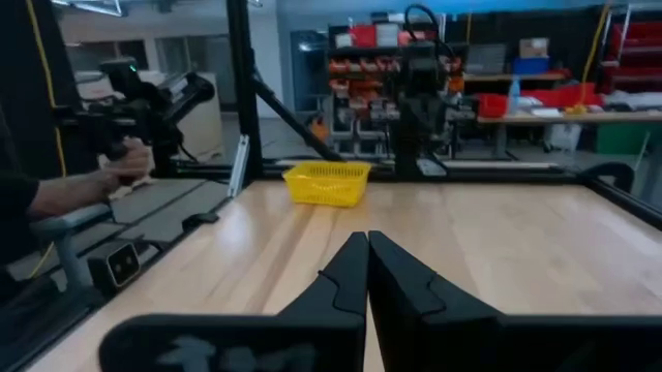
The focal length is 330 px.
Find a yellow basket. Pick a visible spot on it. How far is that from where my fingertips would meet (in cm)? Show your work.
Where the fingertips would meet: at (365, 243), depth ~ 10.9 cm
Yellow basket: at (325, 182), depth ~ 61.8 cm
Ahead = object depth - fingertip depth = 61.8 - 10.9 = 50.9 cm
Right of the fingertips ~ -2.5 cm
Down from the fingertips ~ -2.7 cm
Straight-line distance = sqrt(ahead**2 + right**2 + down**2) = sqrt(50.9**2 + (-2.5)**2 + (-2.7)**2) = 51.0 cm
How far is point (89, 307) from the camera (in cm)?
37.0
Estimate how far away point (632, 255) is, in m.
0.436
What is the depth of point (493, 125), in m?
2.441
